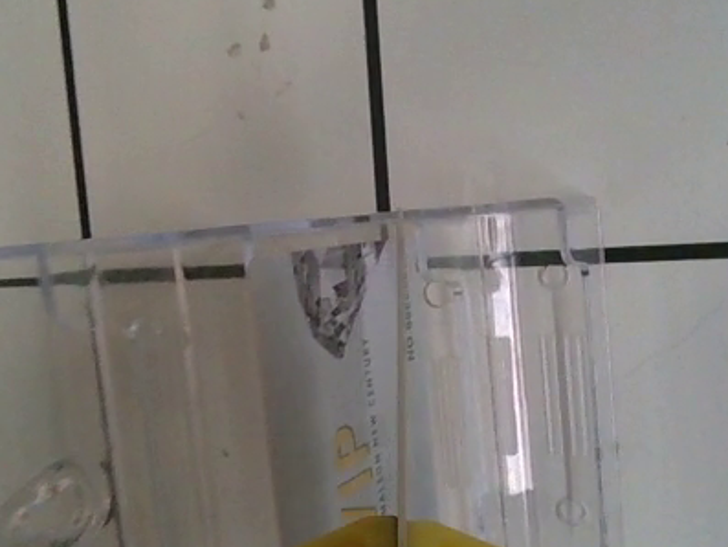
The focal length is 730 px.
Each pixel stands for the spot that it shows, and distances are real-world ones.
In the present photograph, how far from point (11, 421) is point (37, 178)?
8.4cm

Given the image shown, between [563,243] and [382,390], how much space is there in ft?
0.201

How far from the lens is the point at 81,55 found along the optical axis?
225mm

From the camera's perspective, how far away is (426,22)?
7.35 inches

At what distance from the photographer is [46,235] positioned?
9.33 inches

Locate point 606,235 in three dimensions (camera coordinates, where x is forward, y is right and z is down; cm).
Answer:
(17.6, 5.9, -0.9)

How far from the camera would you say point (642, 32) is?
6.65 inches

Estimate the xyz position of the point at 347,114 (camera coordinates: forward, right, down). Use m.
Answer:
(0.197, -0.004, -0.042)

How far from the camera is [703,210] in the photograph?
16.7 cm

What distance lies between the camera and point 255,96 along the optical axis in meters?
0.206

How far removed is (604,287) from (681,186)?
3.0 centimetres

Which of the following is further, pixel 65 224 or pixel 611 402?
pixel 65 224

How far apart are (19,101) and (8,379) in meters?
0.092

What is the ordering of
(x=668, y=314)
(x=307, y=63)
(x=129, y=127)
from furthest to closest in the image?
(x=129, y=127) → (x=307, y=63) → (x=668, y=314)

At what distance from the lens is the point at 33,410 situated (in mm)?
246

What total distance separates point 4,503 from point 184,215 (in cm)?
12.7

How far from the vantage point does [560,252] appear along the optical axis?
0.590 ft

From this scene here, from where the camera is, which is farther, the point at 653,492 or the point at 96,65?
the point at 96,65

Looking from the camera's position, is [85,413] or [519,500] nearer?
[519,500]

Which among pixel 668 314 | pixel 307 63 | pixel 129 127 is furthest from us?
pixel 129 127

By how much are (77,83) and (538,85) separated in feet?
0.460

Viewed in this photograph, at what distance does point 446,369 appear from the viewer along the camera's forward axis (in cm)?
19.3

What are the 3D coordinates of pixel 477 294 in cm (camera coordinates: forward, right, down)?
(18.8, 3.0, 0.6)
